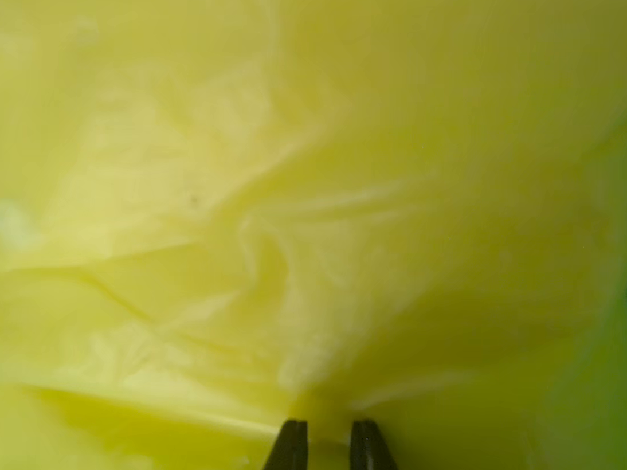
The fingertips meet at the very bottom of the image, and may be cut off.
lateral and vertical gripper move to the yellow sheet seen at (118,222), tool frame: left by 45mm and up by 52mm
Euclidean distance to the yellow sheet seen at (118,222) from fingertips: 70mm
